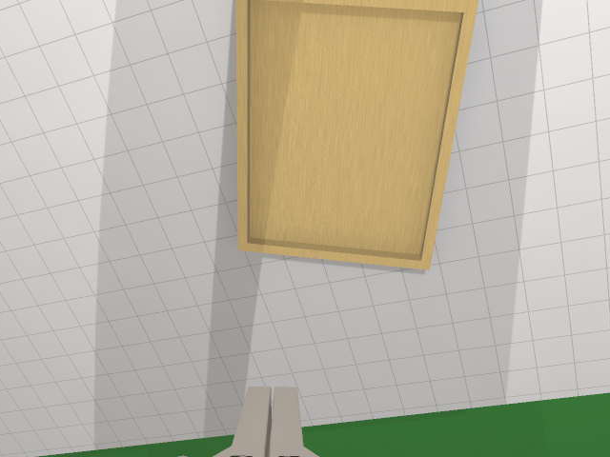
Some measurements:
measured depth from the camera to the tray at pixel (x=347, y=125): 40 cm
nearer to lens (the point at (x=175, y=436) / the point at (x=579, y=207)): The point at (x=579, y=207)
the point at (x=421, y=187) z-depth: 41 cm
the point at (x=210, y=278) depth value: 47 cm
